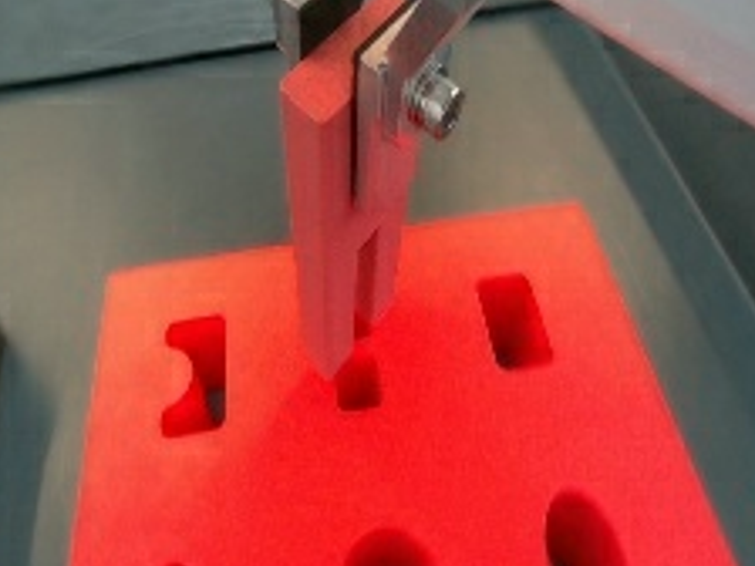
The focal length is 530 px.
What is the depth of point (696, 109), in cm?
31.5
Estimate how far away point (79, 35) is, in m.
0.394
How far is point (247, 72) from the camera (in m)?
0.395
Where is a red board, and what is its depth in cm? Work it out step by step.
Pixel: (507, 453)
Edges: (89, 451), (682, 451)
Apparent span = 682 − 89 = 593 px
True span ≈ 22.8 cm
Depth = focal length × true span / apparent span = 530 × 22.8 / 593 = 20.4 cm
